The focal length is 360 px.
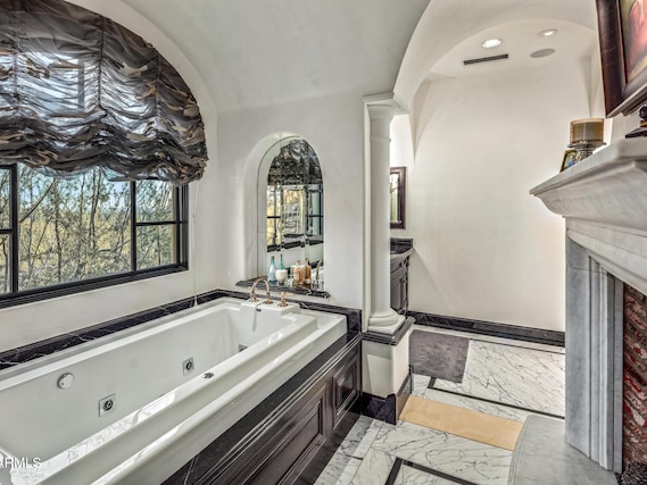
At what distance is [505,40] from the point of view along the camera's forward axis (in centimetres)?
312

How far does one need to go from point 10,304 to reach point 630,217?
103 inches

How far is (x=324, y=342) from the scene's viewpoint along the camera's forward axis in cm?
226

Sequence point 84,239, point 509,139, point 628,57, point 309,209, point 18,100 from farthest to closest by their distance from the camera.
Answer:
point 509,139 > point 309,209 > point 84,239 > point 18,100 > point 628,57

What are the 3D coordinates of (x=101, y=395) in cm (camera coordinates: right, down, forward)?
(-119, 83, 194)

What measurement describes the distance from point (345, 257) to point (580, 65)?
310cm

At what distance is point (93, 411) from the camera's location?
1.89m

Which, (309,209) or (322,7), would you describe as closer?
(322,7)

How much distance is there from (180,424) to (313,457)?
32.0 inches

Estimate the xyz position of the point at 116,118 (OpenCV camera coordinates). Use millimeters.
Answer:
(-1277, -765, 2221)

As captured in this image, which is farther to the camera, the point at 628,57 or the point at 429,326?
the point at 429,326

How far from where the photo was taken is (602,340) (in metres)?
1.88

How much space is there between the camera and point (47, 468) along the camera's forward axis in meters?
1.04

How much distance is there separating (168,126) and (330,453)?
2385 mm

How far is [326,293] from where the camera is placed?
2680mm

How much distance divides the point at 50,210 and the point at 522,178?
4120 millimetres

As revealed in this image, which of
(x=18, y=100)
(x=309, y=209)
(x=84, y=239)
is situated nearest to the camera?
(x=18, y=100)

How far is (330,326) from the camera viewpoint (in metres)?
2.35

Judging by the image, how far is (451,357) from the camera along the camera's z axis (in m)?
3.54

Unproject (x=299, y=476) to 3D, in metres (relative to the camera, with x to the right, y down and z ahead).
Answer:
(-0.11, 1.12, 1.72)

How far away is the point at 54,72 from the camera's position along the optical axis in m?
1.95

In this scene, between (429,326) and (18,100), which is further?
(429,326)

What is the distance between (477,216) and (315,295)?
2.34 meters
